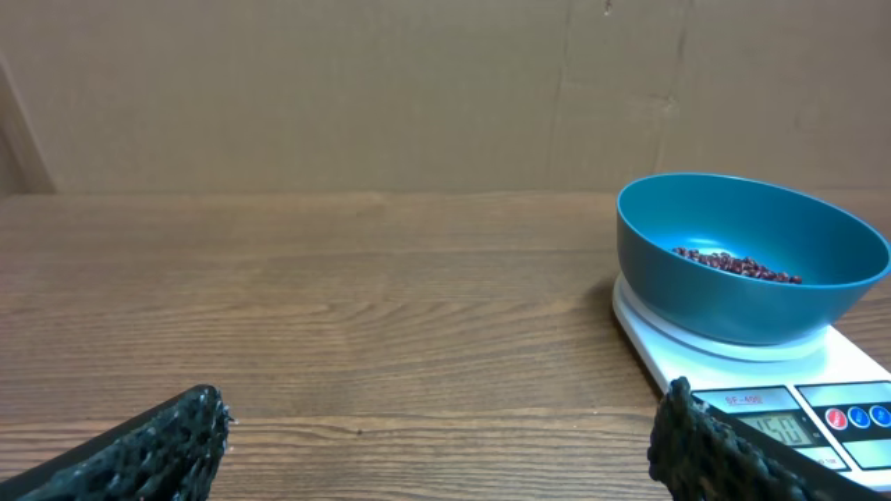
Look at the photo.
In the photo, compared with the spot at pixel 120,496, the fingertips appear higher.
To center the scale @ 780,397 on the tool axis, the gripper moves 8.2 inches to the right and 5.2 inches down.
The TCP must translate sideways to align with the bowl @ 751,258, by 10.0 inches to the right.
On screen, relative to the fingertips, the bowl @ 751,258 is higher.
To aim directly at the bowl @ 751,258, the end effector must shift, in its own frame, down.
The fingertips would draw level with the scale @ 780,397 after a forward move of 5.5 inches.
